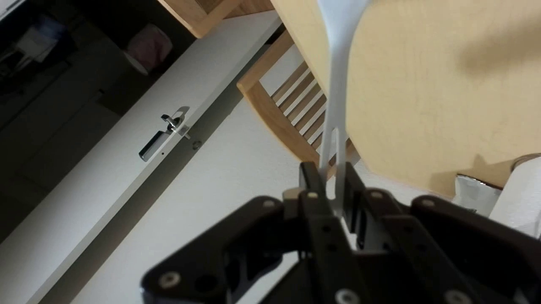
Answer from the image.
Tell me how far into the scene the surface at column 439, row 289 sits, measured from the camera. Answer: Depth: 0.2ft.
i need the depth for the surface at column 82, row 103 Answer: 13.6ft.
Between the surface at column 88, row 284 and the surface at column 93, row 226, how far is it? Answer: My estimate is 0.8ft.
